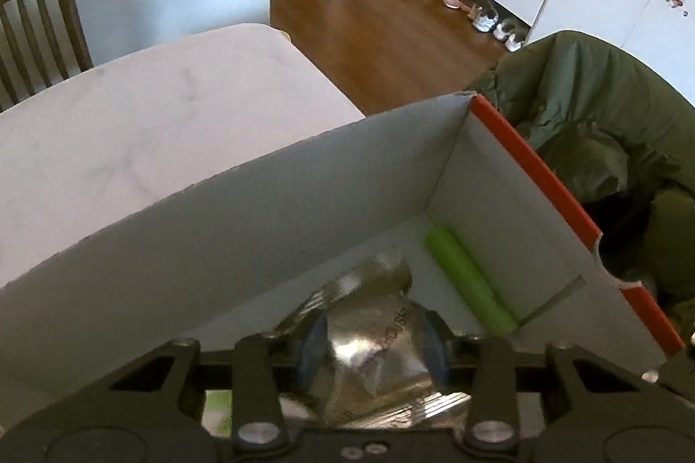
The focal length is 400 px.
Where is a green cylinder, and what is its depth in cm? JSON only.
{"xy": [469, 281], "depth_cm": 23.7}
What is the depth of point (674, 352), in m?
0.133
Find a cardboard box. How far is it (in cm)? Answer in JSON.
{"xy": [226, 225], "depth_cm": 15.9}
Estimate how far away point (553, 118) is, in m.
0.501
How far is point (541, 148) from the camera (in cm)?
53.6
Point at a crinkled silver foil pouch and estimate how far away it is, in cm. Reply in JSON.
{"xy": [375, 342], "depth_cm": 19.2}
